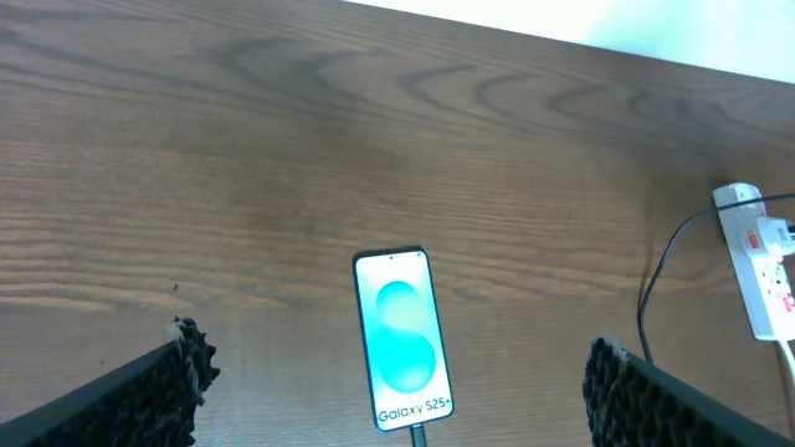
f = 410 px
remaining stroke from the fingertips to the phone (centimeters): 23.3
